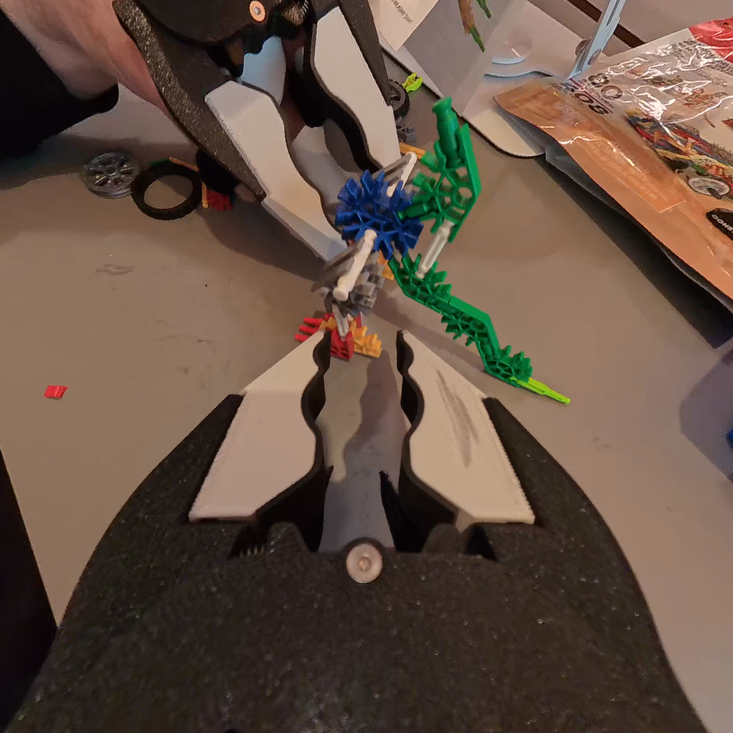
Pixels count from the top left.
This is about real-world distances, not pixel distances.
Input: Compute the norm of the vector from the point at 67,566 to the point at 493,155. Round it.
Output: 37 centimetres.
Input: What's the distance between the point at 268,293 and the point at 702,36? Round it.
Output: 49 centimetres.
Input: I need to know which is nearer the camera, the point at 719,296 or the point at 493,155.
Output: The point at 719,296.
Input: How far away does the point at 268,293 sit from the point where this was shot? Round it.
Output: 20 centimetres.
